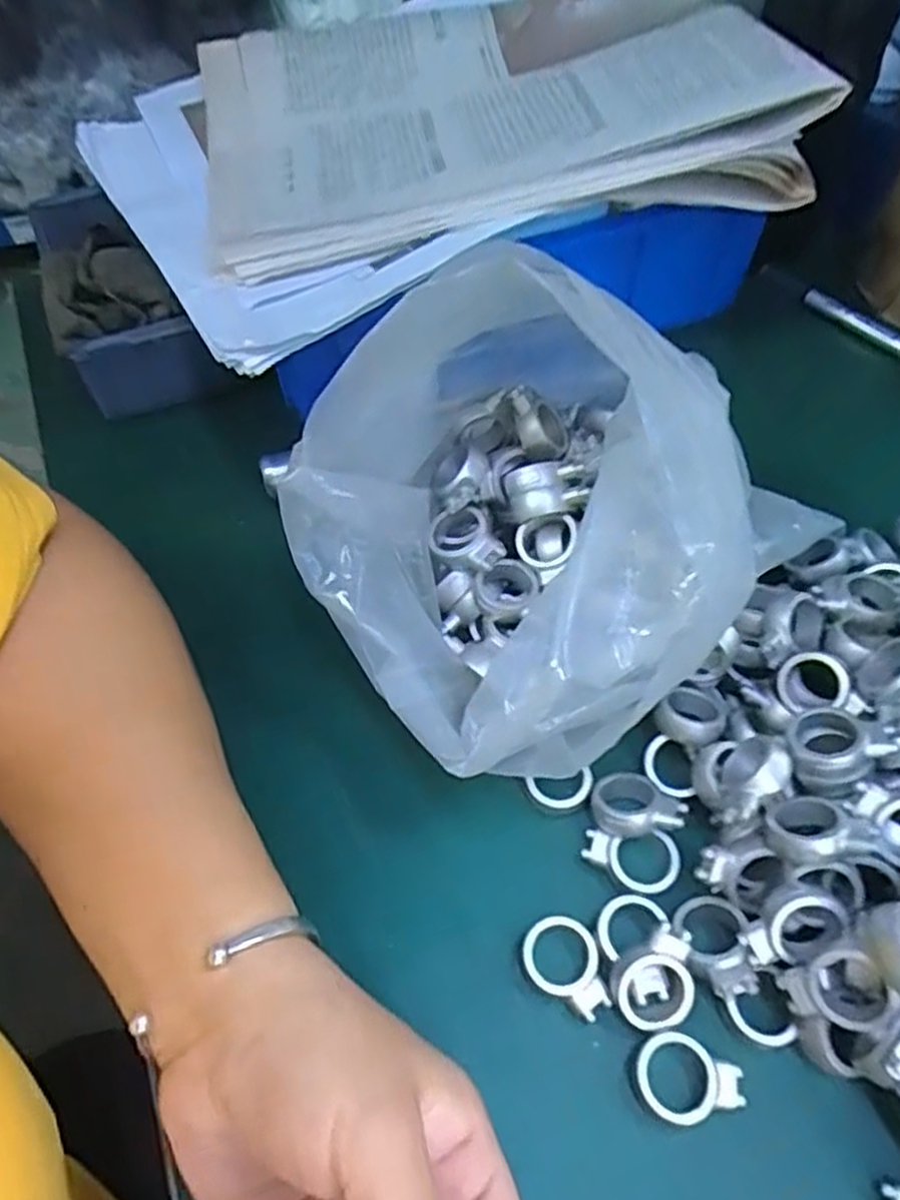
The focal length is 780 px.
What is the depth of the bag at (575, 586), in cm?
28.7
